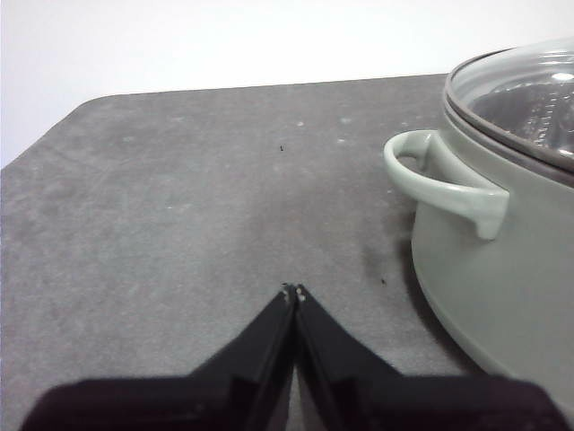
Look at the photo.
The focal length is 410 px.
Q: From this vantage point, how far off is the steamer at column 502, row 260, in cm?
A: Maybe 18.7 cm.
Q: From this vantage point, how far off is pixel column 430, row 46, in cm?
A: Maybe 72.2 cm.
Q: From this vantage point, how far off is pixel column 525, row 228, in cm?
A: Maybe 17.3 cm.
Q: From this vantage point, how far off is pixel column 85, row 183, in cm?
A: Maybe 46.1 cm.
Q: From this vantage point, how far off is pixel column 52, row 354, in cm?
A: Maybe 26.1 cm.
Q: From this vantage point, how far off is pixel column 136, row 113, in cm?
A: Maybe 65.5 cm.
